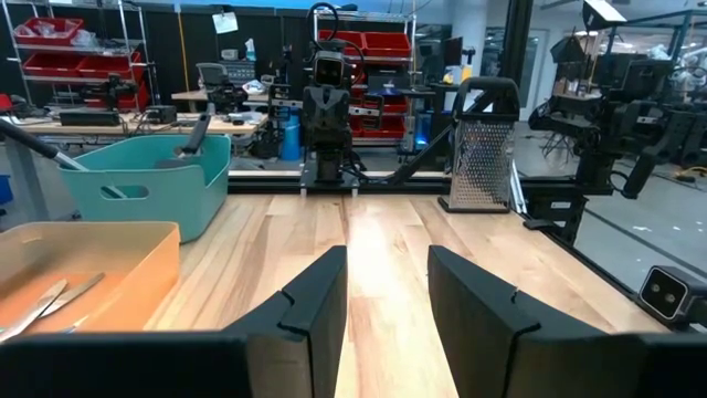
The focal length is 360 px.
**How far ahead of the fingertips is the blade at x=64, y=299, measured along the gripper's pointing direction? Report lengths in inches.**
9.2 in.

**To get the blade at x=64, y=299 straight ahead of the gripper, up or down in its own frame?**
Down.

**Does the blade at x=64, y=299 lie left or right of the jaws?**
Left.

